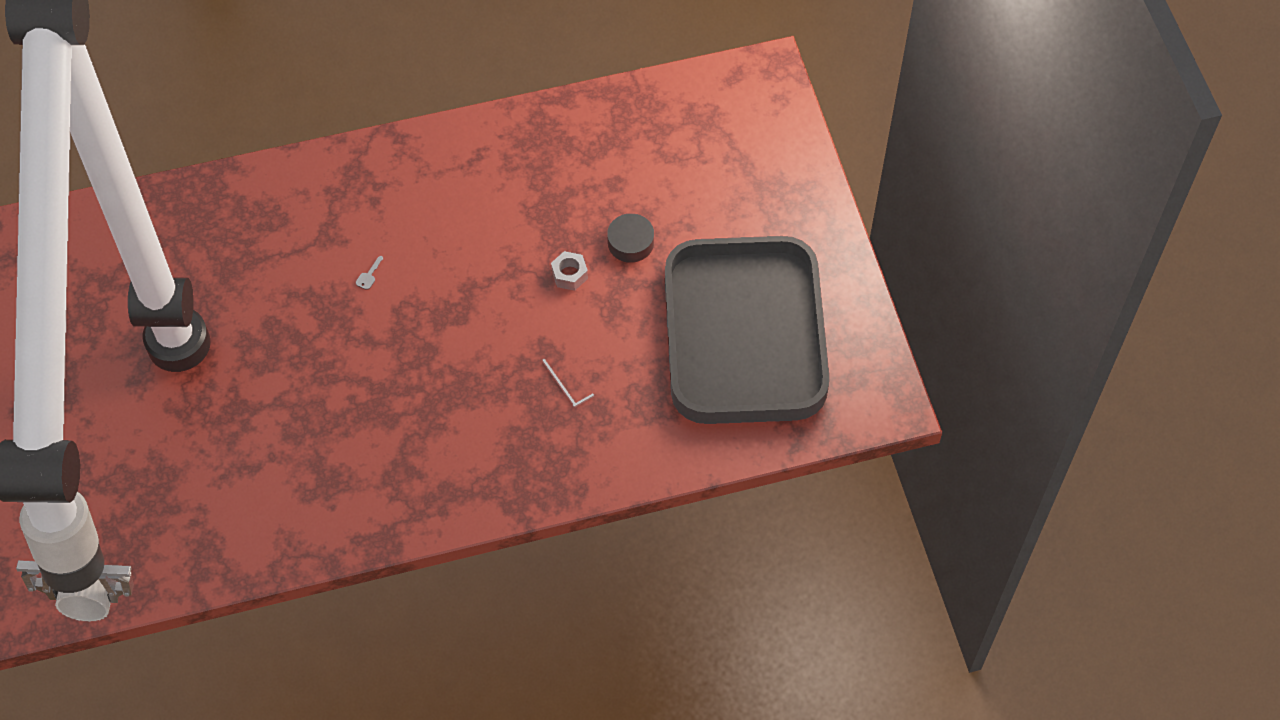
**Question:** Find the depth of the point at <614, 625>.
**Answer:** around 3.11 metres

**Question:** Checking: how far is the cylinder located at <630, 237> from my camera right now?
**Answer:** around 2.36 metres

**Question:** How far does the cap located at <85, 603> sit from the cylinder located at <630, 237>?
**Answer:** around 0.77 metres

**Question:** How far away does the cap located at <85, 603> sit from the point where this was shot?
**Answer:** around 1.98 metres

**Question:** I'm trying to tell which is farther from the camera, the hex key located at <564, 389> or the point at <209, 51>.
**Answer:** the point at <209, 51>

**Question:** Would you say the nut located at <569, 262> lies more than 1 metre from where the camera is? Write 1 for yes and 0 for no.
**Answer:** 1

**Question:** distance camera the point at <509, 425>
**Answer:** around 2.27 metres

